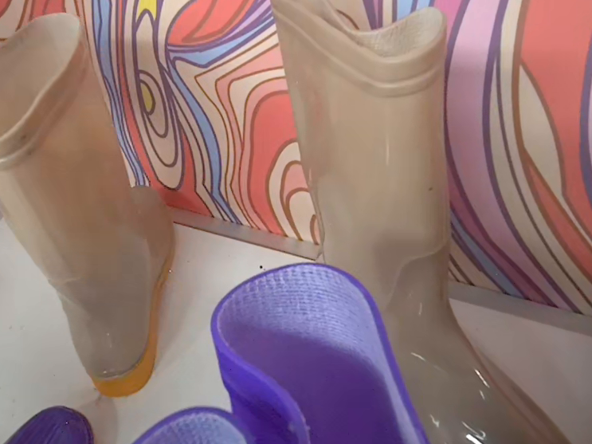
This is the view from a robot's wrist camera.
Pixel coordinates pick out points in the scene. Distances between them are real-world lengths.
Query: Can you estimate how far the spot at pixel [425, 31] is from the spot at pixel [438, 216]?
Result: The direct distance between the spot at pixel [438, 216] and the spot at pixel [425, 31] works out to 9.8 centimeters.
Query: Can you estimate how far the spot at pixel [253, 352] is from the spot at pixel [471, 100]?
Result: The direct distance between the spot at pixel [471, 100] and the spot at pixel [253, 352] works out to 32.5 centimeters.
Query: Can you estimate how far the spot at pixel [248, 406] is from the spot at pixel [284, 88]?
Result: The direct distance between the spot at pixel [284, 88] and the spot at pixel [248, 406] works out to 38.2 centimeters.
